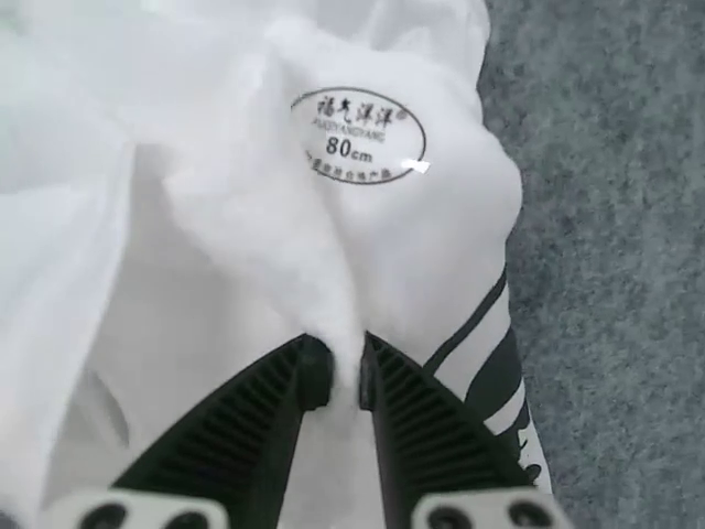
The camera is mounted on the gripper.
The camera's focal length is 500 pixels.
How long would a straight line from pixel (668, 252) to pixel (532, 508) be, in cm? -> 13.6 centimeters.
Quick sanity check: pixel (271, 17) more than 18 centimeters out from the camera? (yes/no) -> No.
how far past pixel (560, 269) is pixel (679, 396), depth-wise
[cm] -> 2.8 centimeters.
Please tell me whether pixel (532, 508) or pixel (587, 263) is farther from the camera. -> Pixel (587, 263).
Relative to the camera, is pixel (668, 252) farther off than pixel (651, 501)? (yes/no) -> No.
